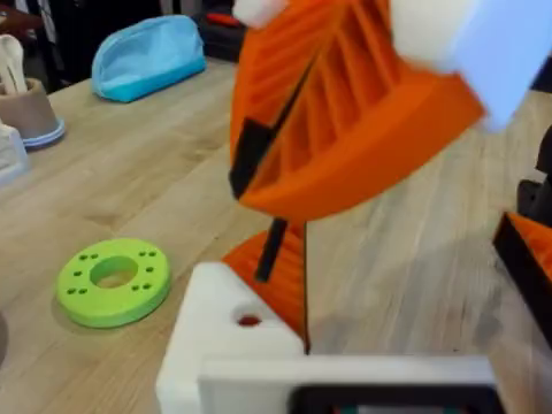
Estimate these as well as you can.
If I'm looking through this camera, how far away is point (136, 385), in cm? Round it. around 30 cm
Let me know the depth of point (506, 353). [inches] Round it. around 13 in
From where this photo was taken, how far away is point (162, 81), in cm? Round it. around 71 cm
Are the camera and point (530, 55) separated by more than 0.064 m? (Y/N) Y
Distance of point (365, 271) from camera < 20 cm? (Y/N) N
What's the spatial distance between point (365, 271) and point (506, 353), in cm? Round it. around 13 cm
